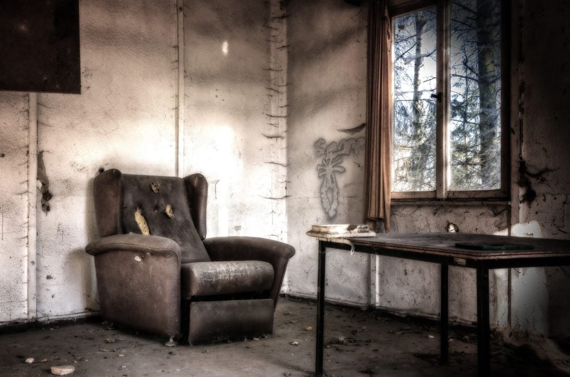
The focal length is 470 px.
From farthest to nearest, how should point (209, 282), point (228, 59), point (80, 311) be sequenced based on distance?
1. point (228, 59)
2. point (80, 311)
3. point (209, 282)

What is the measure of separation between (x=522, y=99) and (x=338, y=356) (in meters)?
1.87

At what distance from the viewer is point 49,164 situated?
3326 millimetres

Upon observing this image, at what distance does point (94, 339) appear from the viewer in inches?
115

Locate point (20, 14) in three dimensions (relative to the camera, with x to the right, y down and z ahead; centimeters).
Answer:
(-181, -119, 323)

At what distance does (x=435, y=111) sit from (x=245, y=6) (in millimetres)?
2092

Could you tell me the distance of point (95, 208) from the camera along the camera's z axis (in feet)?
10.5

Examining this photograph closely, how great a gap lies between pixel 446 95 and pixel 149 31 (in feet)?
7.73

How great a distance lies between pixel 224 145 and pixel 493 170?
7.29 ft

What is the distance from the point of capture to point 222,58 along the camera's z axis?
166 inches

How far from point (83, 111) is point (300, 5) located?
7.24 ft

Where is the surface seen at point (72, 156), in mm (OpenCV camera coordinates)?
(-1543, -231, 3418)

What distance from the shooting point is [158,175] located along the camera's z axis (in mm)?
3809

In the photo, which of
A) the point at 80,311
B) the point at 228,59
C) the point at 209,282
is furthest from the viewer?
the point at 228,59

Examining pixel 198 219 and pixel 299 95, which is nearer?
pixel 198 219

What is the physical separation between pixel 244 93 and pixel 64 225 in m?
1.91

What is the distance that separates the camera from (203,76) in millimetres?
4070

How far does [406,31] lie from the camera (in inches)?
143

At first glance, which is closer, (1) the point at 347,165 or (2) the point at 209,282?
(2) the point at 209,282

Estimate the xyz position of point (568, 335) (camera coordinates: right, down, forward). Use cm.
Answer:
(153, 80, 254)

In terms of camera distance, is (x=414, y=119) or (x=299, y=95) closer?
(x=414, y=119)

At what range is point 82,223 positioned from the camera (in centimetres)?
344

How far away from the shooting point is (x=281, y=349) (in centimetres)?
273
